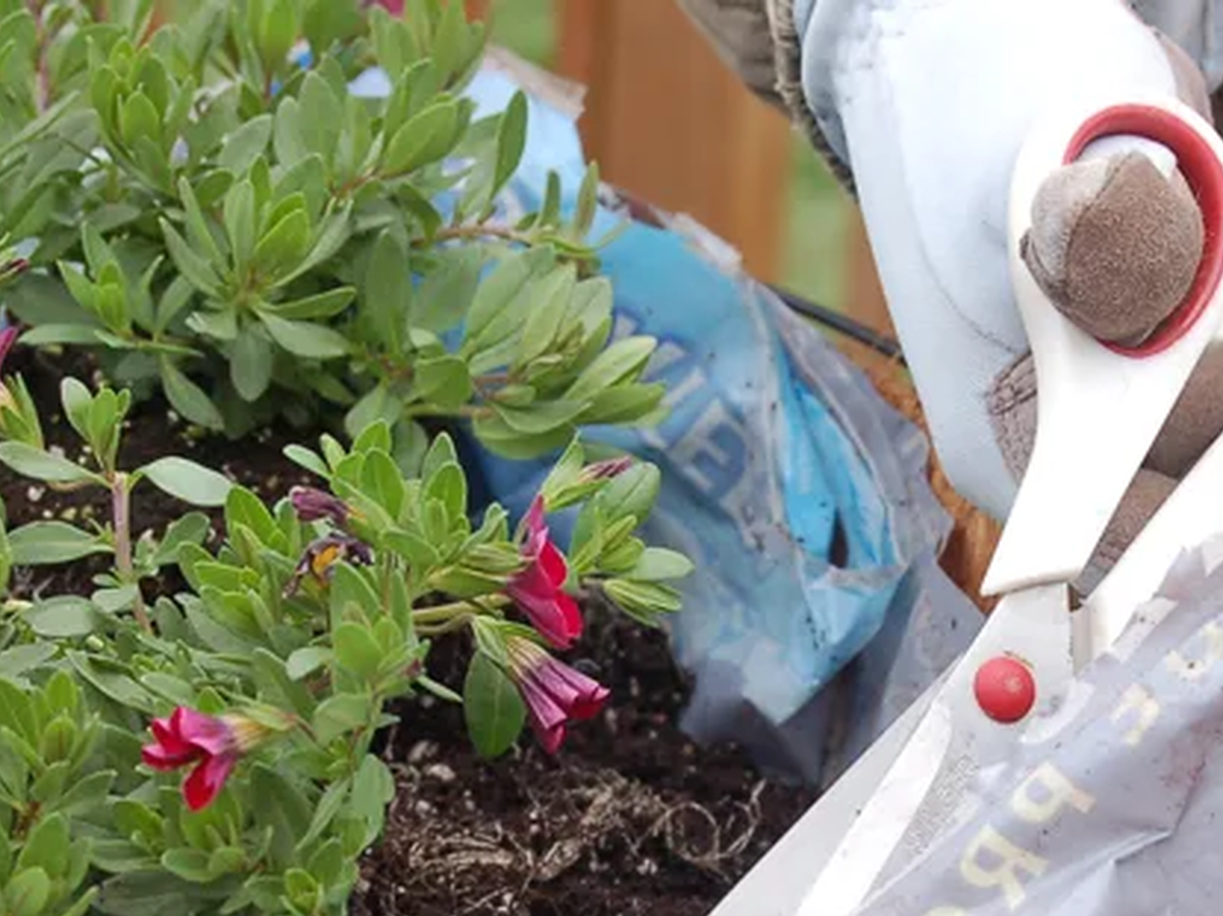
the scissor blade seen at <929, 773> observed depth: 58.1 cm
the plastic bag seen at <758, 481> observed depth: 76.4 cm
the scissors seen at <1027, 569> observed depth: 59.1 cm
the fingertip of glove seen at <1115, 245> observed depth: 59.3 cm
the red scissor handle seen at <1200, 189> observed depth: 62.1 cm
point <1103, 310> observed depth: 60.0 cm
